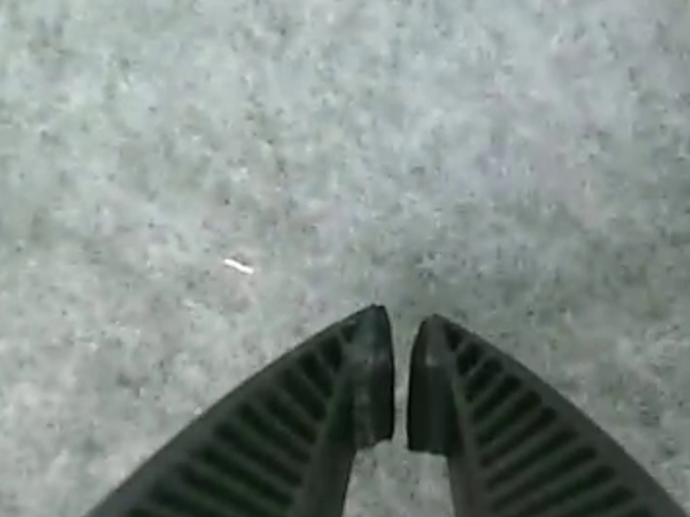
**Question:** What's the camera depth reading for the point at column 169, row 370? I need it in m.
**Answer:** 0.143

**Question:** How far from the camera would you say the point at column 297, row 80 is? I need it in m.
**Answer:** 0.139

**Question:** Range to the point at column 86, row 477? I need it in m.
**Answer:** 0.145

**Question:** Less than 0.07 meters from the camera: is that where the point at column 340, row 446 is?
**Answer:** no

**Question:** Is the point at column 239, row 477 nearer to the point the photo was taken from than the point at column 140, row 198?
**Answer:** yes

